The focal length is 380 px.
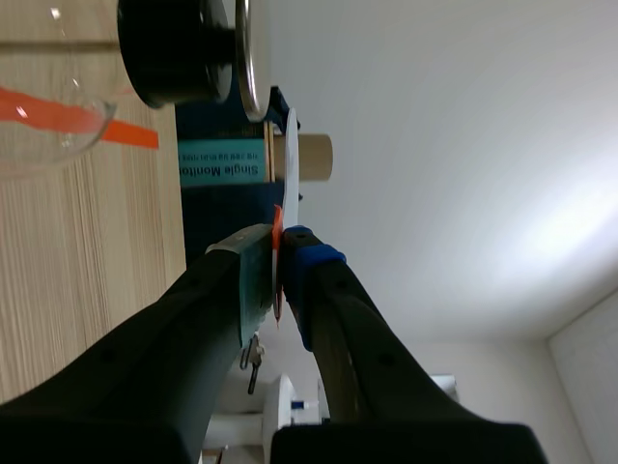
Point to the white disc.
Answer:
[288,164]

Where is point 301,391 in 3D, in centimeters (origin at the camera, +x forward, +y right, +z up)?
(238.4, -8.4, -101.9)

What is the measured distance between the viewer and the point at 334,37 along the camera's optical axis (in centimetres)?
85.1

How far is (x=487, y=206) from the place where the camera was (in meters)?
1.334

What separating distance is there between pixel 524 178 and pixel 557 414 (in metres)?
1.740

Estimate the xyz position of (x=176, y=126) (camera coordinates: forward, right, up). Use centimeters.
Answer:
(52.0, -19.2, 14.4)

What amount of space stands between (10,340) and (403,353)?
23.6 cm

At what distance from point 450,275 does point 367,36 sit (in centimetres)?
120.7

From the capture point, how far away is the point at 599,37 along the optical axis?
33.45 inches

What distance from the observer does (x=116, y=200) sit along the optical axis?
0.326 meters

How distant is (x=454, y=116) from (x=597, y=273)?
1.243 meters

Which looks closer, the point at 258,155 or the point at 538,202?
the point at 258,155

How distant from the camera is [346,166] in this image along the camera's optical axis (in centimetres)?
118.0

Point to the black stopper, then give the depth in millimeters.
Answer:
[175, 49], 111 millimeters

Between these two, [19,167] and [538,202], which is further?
[538,202]

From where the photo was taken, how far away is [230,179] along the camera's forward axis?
0.567 meters

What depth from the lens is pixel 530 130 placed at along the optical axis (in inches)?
41.79

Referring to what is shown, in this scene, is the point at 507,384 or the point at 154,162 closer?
the point at 154,162

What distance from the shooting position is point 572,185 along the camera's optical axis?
1.239 m
